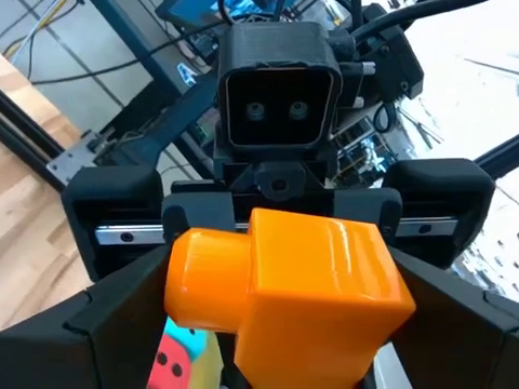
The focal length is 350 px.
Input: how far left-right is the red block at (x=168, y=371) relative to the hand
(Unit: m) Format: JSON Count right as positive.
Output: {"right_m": -0.108}
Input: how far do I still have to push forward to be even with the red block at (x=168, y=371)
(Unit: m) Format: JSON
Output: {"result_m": 0.255}
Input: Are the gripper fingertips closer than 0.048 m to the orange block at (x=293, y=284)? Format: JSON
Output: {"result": true}
